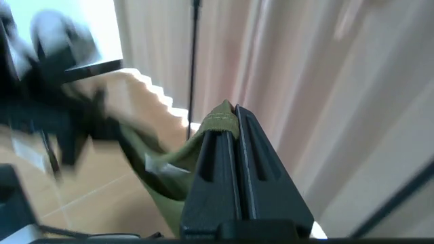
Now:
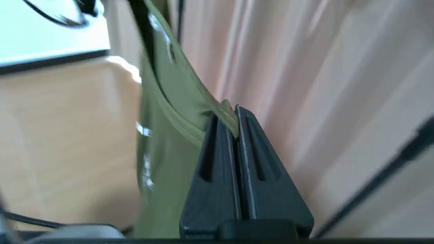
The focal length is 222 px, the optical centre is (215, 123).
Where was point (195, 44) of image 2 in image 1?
[210, 51]
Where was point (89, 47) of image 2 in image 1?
[103, 59]
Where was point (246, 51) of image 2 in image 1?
[263, 55]
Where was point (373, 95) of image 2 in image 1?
[402, 94]
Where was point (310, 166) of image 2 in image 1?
[334, 169]
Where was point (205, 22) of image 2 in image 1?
[220, 29]
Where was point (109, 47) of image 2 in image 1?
[122, 56]
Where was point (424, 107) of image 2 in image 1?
out of view
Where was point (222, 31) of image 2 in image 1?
[237, 37]
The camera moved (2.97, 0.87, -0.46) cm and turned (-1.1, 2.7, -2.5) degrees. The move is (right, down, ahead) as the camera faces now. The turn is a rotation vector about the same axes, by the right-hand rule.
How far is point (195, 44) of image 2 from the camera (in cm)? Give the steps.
Same point in image 1: (210, 51)
Lens distortion: small
Without the rotation = (210, 51) rotated by (1.1, -2.7, 2.5) degrees = (203, 46)
Disparity in x = 203 - 195 = 8 px, too small to triangulate
Depth by eye ~ 89.1 cm
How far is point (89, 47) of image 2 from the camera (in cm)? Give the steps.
Same point in image 1: (103, 59)
Lens distortion: small
Without the rotation = (103, 59) rotated by (1.1, -2.7, 2.5) degrees = (92, 47)
Disparity in x = 92 - 89 = 3 px, too small to triangulate
Depth by eye ~ 173.1 cm
